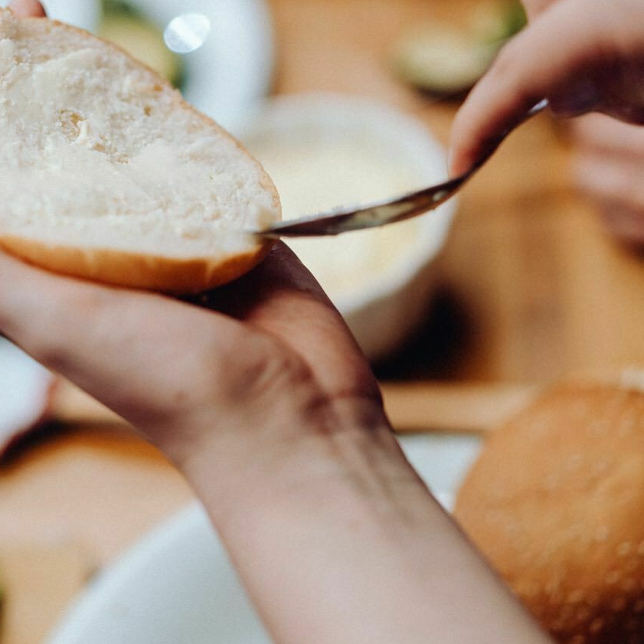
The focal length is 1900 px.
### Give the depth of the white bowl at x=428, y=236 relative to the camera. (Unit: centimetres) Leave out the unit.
65.1

